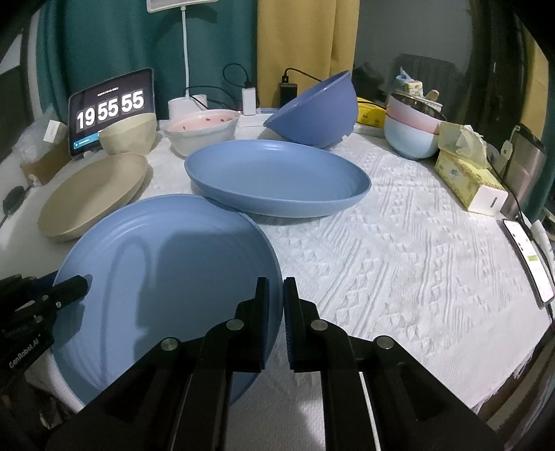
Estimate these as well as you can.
i need the depth for the point at (x=281, y=410)
1: 8.8 cm
2: 15.8 cm
1: 8.8 cm
Quick check: how far is the point at (x=387, y=347) from the point at (x=359, y=361)?
1.1 cm.
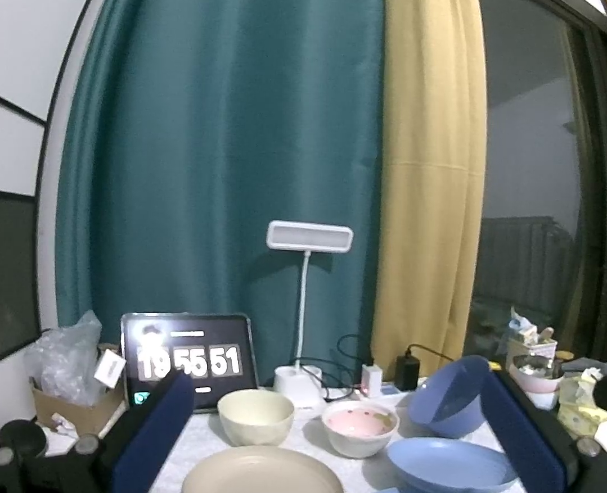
i need the depth for the point at (x=453, y=445)
1: 43.6 cm
2: 76.5 cm
3: 134.3 cm
1: 43.6 cm
Quick check: how far is the point at (x=331, y=73) from the point at (x=282, y=120)?
1: 7.3 cm
2: 15.2 cm
3: 31.6 cm
4: 3.5 cm
2: 15.2 cm
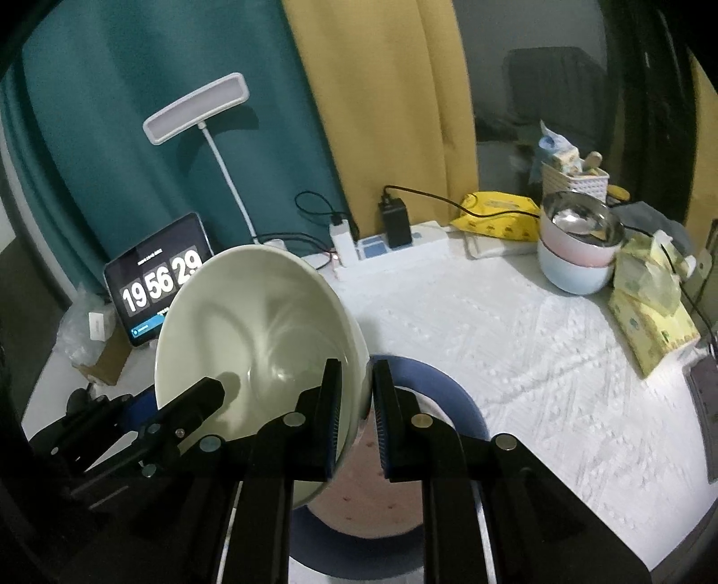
i need the depth for the point at (x=208, y=416)
1: 24.0 cm
2: 12.0 cm
2: 12.0 cm
Quick check: how far is the point at (x=353, y=226) from the point at (x=538, y=325)?
1: 50.8 cm
2: 76.3 cm
3: 33.8 cm
4: 22.5 cm
3: 33.8 cm
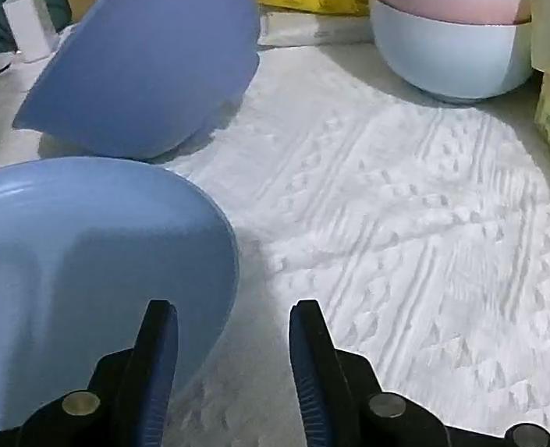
i need the depth for the point at (x=516, y=263)
1: 3.1 cm
2: 10.6 cm
3: 19.6 cm
4: 5.7 cm
3: 19.6 cm
Quick check: how far is the point at (x=437, y=17) from the point at (x=237, y=365)?
1: 19.6 cm
2: 11.0 cm
1: 19.6 cm
